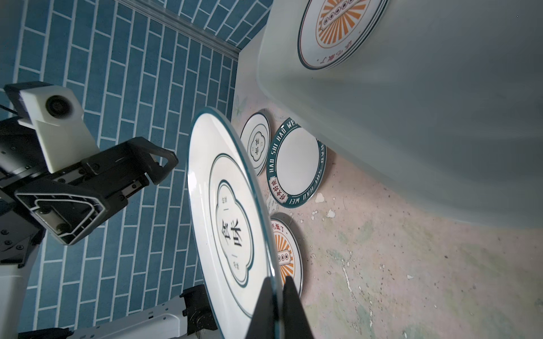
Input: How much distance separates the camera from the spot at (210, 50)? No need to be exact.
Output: 73 centimeters
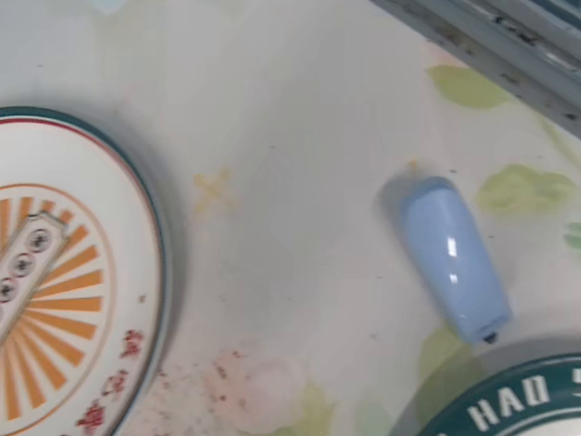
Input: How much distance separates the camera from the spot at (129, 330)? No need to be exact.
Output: 26 centimeters
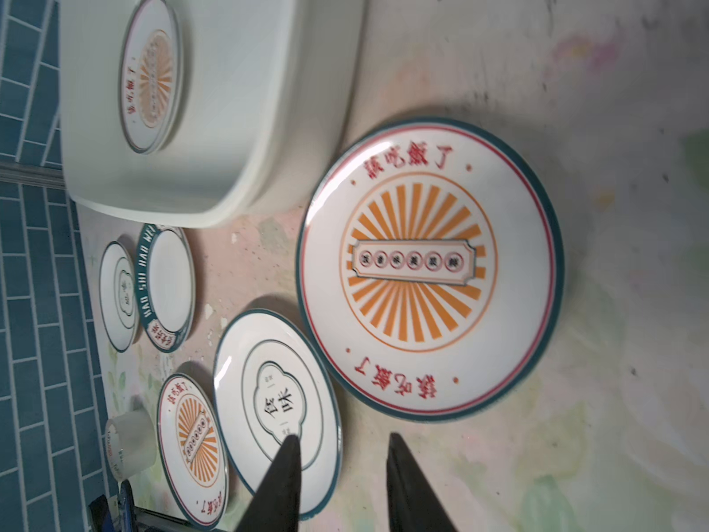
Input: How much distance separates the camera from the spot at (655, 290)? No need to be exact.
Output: 15 centimeters
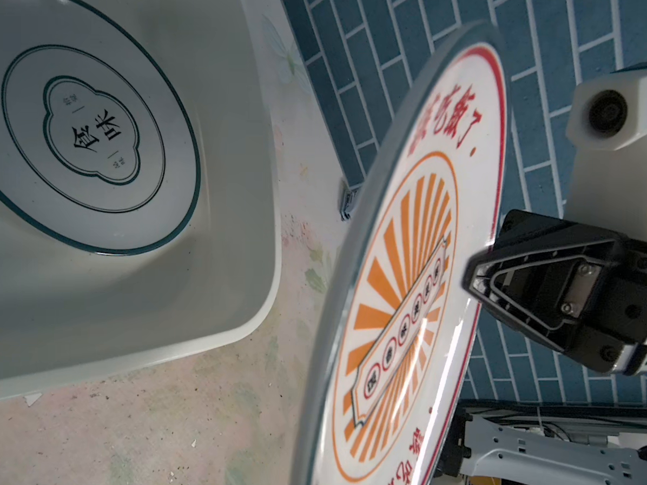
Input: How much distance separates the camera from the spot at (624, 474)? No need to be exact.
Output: 40 centimeters
